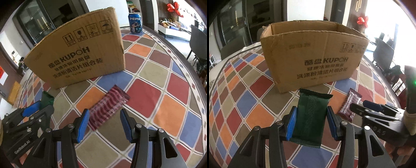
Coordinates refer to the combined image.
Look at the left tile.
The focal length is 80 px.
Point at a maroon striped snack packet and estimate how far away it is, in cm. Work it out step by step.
Position in the image: (108, 108)
Edges: (99, 100), (113, 115)
Size in the image = √((113 − 99)² + (115 − 100)²) = 21 px
Real size ≈ 4.0 cm
Depth = focal length × real size ÷ size in the image = 80 × 4.0 ÷ 21 = 15.2 cm
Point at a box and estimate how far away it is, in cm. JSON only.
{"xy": [77, 54], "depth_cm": 13.5}
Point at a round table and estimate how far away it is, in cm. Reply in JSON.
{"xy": [168, 90], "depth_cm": 13.5}
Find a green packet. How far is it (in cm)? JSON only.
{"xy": [47, 99], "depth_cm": 11.9}
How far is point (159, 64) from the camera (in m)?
0.176
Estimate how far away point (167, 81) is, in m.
0.146
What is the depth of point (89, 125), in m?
0.145
